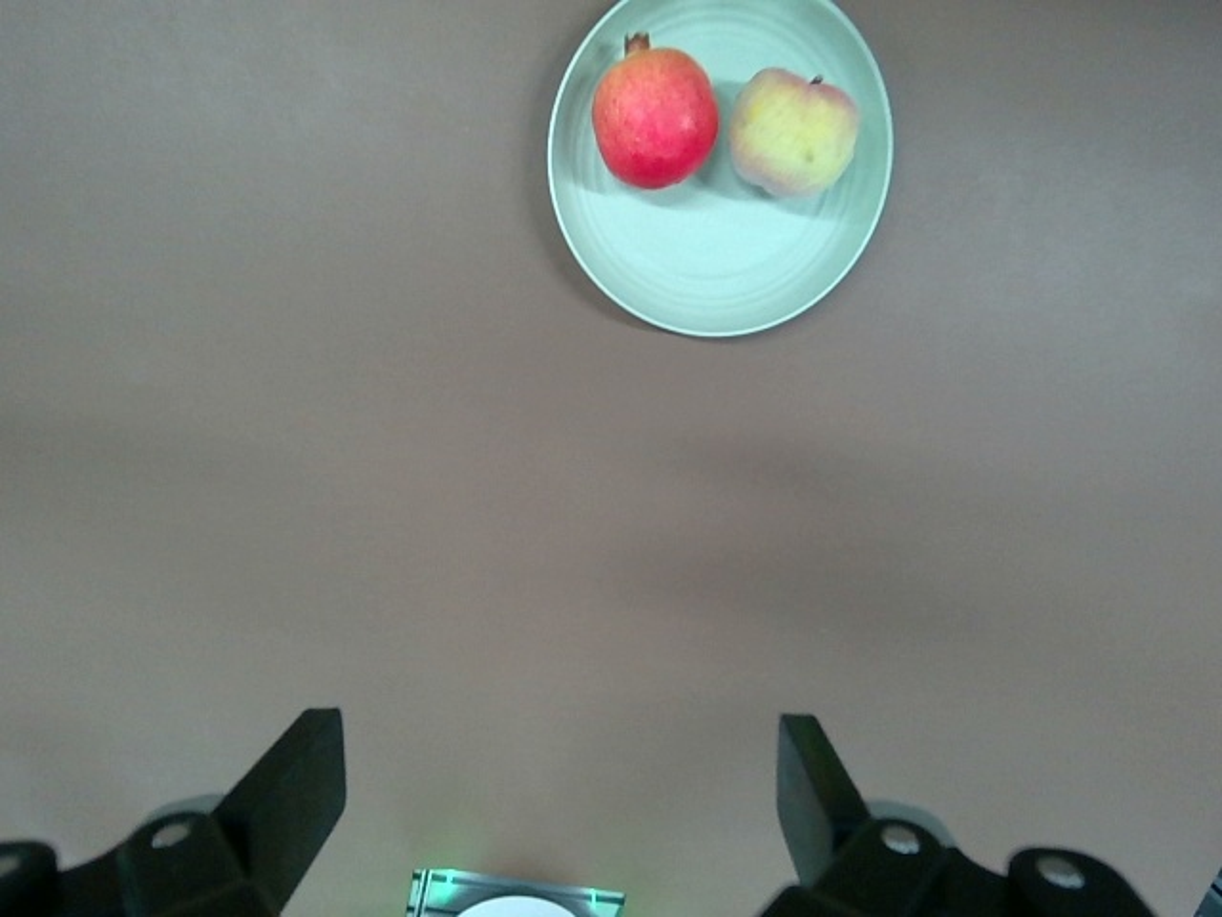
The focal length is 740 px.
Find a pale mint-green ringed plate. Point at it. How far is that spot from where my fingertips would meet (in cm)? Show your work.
Where the fingertips would meet: at (567, 730), depth ~ 16.4 cm
Pale mint-green ringed plate: at (707, 256), depth ~ 51.1 cm
Forward = object depth - fingertip depth = 51.1 - 16.4 = 34.7 cm
Right of the fingertips ~ 7.4 cm
Down from the fingertips ~ -20.1 cm
Total distance = sqrt(forward**2 + right**2 + down**2) = sqrt(34.7**2 + 7.4**2 + (-20.1)**2) = 40.8 cm
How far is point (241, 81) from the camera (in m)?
0.47
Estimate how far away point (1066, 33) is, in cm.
48.6
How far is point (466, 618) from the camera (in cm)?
58.7
